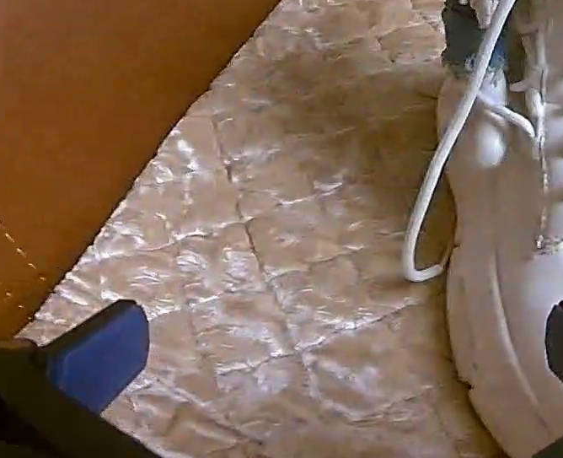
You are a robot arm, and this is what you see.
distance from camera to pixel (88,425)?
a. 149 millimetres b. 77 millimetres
b
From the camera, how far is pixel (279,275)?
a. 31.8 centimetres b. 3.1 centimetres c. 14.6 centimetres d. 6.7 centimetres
a
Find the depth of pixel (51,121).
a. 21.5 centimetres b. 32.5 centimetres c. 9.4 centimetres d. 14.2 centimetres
b
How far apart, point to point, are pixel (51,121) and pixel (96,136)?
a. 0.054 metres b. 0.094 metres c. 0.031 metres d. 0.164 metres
c
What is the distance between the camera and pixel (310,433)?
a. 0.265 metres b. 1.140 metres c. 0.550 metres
a
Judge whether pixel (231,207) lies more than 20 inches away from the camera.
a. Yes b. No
b
